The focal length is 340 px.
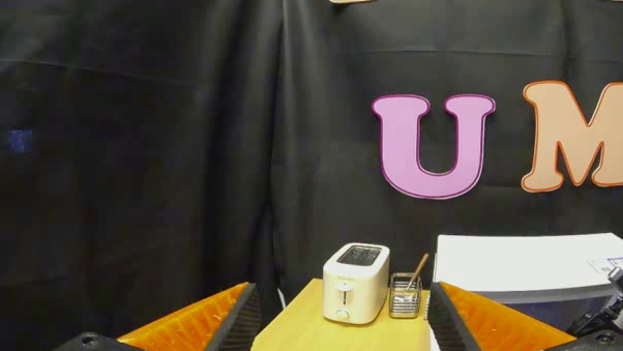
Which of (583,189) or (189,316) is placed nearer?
(189,316)

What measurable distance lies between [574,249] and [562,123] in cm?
36.3

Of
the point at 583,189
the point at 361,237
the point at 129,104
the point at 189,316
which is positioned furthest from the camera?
the point at 361,237

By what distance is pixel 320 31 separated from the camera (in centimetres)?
88.3

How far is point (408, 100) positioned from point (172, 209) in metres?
0.629

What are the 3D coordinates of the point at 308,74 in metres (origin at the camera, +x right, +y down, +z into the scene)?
(-0.011, -0.328, 0.907)

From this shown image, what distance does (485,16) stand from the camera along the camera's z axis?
26.50 inches

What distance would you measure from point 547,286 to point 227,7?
93.8 centimetres

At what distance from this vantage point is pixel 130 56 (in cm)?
51.4

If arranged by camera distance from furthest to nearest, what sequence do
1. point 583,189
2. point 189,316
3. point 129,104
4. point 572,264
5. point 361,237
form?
point 361,237 → point 583,189 → point 129,104 → point 572,264 → point 189,316

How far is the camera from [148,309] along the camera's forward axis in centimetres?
57.9

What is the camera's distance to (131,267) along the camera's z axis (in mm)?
554

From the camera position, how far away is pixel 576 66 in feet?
1.902

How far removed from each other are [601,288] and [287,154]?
83.4 centimetres

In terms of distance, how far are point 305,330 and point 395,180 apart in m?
0.477

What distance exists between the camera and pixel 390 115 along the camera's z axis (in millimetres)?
815

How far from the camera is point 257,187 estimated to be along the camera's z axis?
879mm

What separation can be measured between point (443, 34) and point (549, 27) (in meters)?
0.294

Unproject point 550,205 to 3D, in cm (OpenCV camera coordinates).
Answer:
(58.8, 10.5, 67.1)

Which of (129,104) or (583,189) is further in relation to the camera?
(583,189)

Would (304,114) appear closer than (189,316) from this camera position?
No

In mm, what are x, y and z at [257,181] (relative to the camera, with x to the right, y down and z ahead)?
(-146, 21, 882)

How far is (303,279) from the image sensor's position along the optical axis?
96.5 centimetres
